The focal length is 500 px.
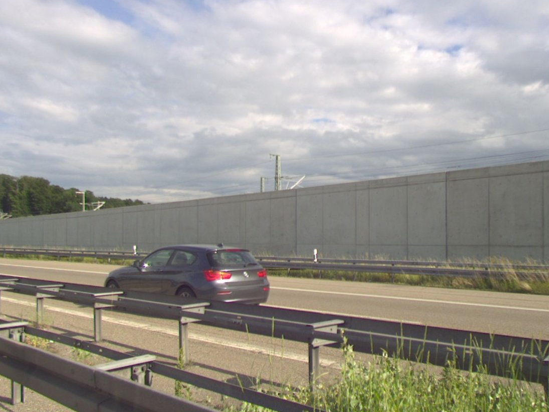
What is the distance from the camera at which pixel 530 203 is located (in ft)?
73.7

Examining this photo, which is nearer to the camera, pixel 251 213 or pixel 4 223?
pixel 251 213

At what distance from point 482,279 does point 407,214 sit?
8830mm

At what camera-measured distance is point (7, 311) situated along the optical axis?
11.0m

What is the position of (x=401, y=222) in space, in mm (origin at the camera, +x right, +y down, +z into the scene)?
(6857, 859, 26843)

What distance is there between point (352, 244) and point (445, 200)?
6.09m

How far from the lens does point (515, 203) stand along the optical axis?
22.9 metres

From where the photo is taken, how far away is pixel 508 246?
23.0 metres

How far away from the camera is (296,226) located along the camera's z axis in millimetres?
31841

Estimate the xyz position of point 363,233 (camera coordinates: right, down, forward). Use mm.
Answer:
(5116, 1540, 28375)

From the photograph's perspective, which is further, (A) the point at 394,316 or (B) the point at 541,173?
(B) the point at 541,173

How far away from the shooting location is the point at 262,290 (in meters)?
7.98

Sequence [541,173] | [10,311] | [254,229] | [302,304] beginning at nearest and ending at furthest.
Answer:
[302,304] → [10,311] → [541,173] → [254,229]

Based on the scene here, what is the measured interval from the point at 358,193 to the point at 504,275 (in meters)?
12.2

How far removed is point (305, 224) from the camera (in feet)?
103

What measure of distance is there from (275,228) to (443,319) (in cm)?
2333

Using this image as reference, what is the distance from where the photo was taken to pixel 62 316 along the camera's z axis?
1001 cm

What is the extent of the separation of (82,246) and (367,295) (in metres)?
46.3

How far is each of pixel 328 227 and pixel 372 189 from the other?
3772 mm

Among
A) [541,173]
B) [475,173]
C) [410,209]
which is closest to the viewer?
[541,173]

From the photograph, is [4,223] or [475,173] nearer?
[475,173]

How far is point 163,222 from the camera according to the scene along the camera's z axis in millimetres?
41397

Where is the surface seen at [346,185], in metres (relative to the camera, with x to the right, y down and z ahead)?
(4.24, -1.16, 29.47)
